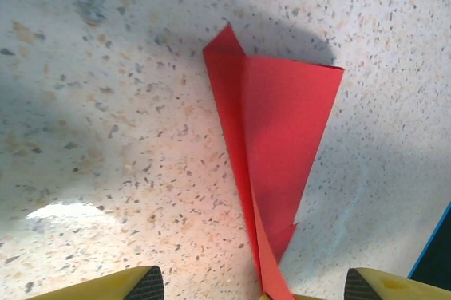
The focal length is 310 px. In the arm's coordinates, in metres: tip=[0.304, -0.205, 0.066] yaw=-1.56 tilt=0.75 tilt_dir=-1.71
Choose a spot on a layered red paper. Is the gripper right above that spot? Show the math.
Layered red paper: pixel (274, 102)
Where the gripper would land: (162, 196)
Offset right in the picture ≈ 0.059 m
Offset up in the picture ≈ 0.027 m
Picture right, in the arm's axes = (cos(yaw), sin(yaw)) = (cos(-1.56), sin(-1.56)) = (0.011, -1.000)
Picture up, in the arm's axes = (-sin(yaw), cos(yaw)) = (1.000, 0.011)
Move = offset right × picture right + offset up × picture up = 0.059 × (0.011, -1.000) + 0.027 × (1.000, 0.011) = (0.028, -0.059) m
New position = tip + move = (0.304, -0.205) + (0.028, -0.059) = (0.332, -0.264) m
Length of the move = √(0.028² + (-0.059)²) = 0.065 m
Lined up (within 0.02 m)? 0.065 ≥ 0.02, so no
